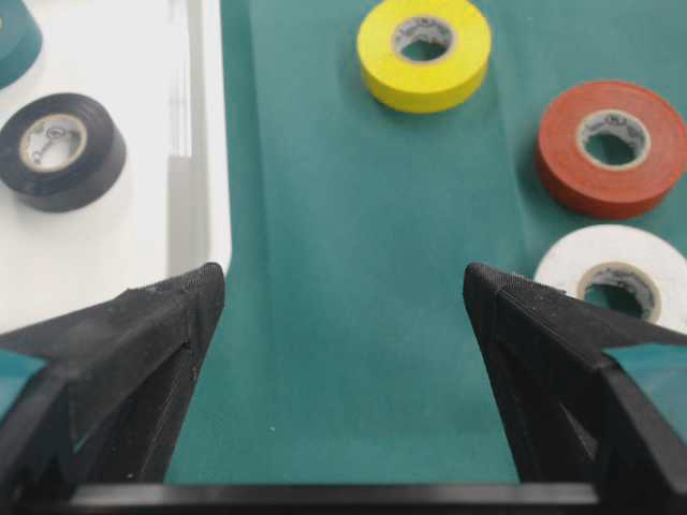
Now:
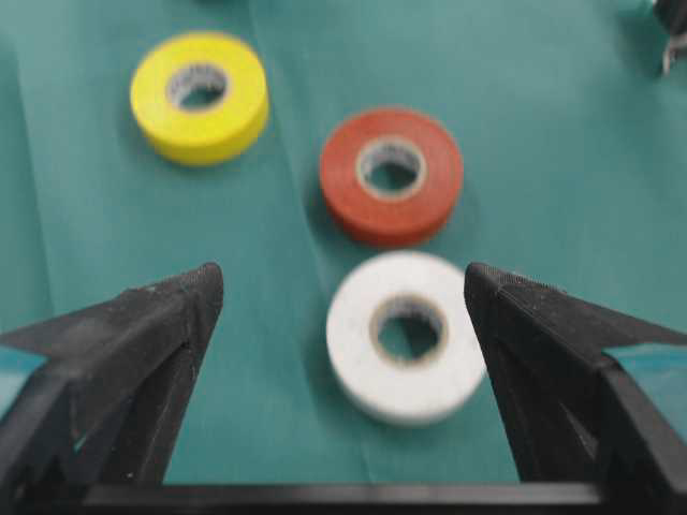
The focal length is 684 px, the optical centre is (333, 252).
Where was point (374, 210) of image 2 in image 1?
[591, 177]
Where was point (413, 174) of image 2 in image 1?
[636, 148]
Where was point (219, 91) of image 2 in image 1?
[440, 44]
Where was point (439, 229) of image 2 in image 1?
[657, 205]
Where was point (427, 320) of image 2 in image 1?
[634, 291]
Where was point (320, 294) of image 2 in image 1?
[523, 253]
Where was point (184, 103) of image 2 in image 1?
[405, 52]
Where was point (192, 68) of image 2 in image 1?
[418, 19]
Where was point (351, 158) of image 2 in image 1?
[572, 123]
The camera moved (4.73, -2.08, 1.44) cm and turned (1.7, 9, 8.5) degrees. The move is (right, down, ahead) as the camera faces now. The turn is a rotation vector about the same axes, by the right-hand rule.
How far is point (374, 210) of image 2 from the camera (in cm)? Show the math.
Same point in image 1: (591, 177)
Lens distortion: small
Without the rotation = (591, 177) rotated by (-1.7, -9, -8.5) degrees = (462, 172)
Parallax in x = 462 - 374 = 88 px
Pixels from centre = 462 - 333 = 129 px
Depth = (focal length * move right - pixels from centre * move ahead) / parallax = (684 * 4.73 - 129 * 1.44) / 88 = (3235.32 - 185.76) / 88 = 3049.56 / 88 = 34.7 cm
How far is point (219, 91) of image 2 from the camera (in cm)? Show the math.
Same point in image 1: (440, 44)
Lens distortion: small
Without the rotation = (440, 44) rotated by (-1.7, -9, -8.5) degrees = (302, 62)
Parallax in x = 302 - 219 = 83 px
Pixels from centre = 302 - 333 = -31 px
Depth = (focal length * move right - pixels from centre * move ahead) / parallax = (684 * 4.73 - (-31) * 1.44) / 83 = (3235.32 - (-44.64)) / 83 = 3279.96 / 83 = 39.5 cm
